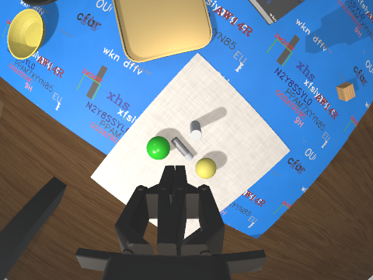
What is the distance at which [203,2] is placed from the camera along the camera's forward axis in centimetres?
31.0

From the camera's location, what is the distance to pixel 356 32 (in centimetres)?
31.4

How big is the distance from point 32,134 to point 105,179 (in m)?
1.43

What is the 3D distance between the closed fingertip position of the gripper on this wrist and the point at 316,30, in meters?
0.39

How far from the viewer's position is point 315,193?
1.55 metres

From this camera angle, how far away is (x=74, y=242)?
177.6 centimetres

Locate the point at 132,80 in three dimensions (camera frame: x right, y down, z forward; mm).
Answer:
(-96, -106, 362)

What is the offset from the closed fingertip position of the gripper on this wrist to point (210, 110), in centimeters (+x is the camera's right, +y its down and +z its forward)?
(5.2, -8.2, 20.5)

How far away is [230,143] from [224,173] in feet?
0.22

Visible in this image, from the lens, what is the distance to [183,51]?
0.33 m

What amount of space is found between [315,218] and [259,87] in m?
1.88

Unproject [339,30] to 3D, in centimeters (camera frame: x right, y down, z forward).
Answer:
(31.2, -22.2, 31.7)

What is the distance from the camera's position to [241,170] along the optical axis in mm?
419

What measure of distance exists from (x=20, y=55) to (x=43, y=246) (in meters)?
2.44

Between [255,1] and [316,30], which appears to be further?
[316,30]

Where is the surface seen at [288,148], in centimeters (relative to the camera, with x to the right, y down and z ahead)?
(20.7, 1.7, 40.3)

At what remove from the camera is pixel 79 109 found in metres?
0.38

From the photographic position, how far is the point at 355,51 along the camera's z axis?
1.078 ft

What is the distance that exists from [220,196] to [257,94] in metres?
0.22

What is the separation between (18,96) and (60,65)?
56.28 inches

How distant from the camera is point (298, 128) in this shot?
0.39 meters

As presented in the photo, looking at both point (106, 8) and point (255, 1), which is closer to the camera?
point (255, 1)

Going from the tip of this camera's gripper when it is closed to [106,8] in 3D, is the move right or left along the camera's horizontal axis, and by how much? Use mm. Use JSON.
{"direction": "left", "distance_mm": 134}
